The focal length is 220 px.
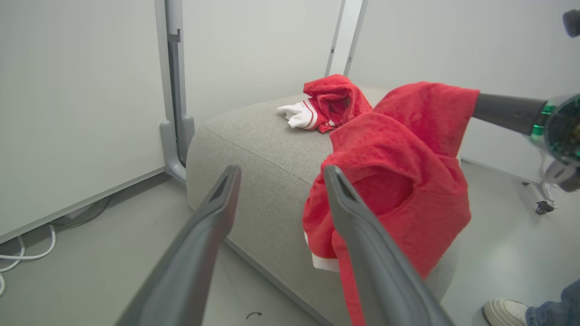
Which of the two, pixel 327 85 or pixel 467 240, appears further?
pixel 467 240

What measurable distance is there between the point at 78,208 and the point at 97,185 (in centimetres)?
7.3

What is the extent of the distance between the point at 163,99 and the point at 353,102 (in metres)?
0.552

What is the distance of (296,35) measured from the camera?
3.457ft

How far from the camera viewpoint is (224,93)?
2.768 ft

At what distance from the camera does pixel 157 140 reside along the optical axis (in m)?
0.692

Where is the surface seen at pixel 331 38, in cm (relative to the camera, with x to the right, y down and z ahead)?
(25.5, -71.6, 133.7)

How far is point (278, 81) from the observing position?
42.89 inches

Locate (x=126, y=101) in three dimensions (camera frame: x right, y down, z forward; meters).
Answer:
(-0.428, -0.143, 0.571)

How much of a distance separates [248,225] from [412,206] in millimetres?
322

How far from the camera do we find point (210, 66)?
0.742 m

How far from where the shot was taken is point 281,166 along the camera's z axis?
15.00 inches

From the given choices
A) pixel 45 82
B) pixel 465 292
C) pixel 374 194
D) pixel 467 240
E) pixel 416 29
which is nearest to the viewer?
pixel 374 194

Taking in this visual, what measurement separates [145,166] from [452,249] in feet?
2.591

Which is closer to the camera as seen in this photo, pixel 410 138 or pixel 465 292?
pixel 410 138

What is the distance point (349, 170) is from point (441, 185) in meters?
0.072

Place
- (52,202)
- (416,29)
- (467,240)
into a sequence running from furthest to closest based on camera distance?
1. (416,29)
2. (467,240)
3. (52,202)

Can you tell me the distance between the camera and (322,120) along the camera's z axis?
45.3cm

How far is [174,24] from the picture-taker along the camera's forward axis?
596mm

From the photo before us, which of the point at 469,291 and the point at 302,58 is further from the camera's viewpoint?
the point at 302,58

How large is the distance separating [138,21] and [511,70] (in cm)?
143.0

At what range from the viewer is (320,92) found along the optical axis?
1.600 ft

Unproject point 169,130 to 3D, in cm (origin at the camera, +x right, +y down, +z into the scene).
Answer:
(-38.5, -8.2, 70.7)
